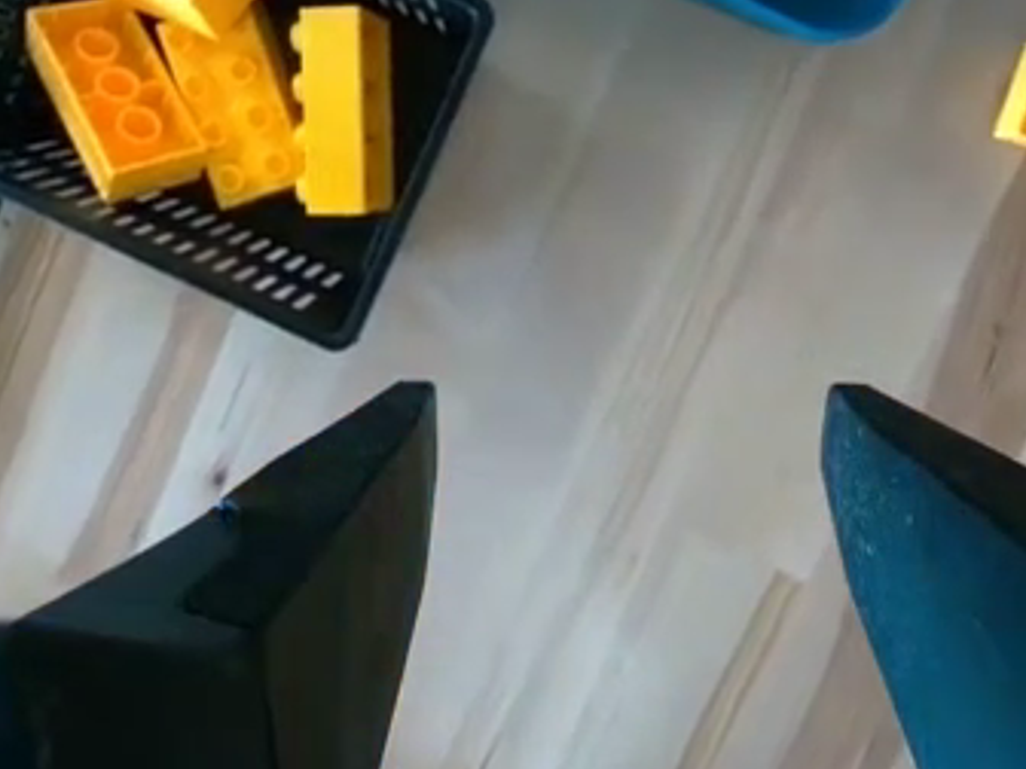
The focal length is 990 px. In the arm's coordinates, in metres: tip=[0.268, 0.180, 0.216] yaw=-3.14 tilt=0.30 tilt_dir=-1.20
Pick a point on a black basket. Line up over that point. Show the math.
Black basket: at (47, 205)
Going straight down, the gripper lands at: (663, 272)
Error right in the picture ≈ -0.185 m
Error up in the picture ≈ 0.023 m
Picture right, in the arm's axes = (cos(yaw), sin(yaw)) = (cos(-3.14), sin(-3.14)) = (-1.000, -0.002)
Picture up, in the arm's axes = (-sin(yaw), cos(yaw)) = (0.002, -1.000)
Move = error right · picture right + error up · picture up = -0.185 · (-1.000, -0.002) + 0.023 · (0.002, -1.000) = (0.185, -0.023) m
New position = tip + move = (0.268, 0.180) + (0.185, -0.023) = (0.453, 0.157) m
Distance to move = √(0.185² + (-0.023)²) = 0.186 m
Already lined up (within 0.02 m)? 0.186 ≥ 0.02, so no
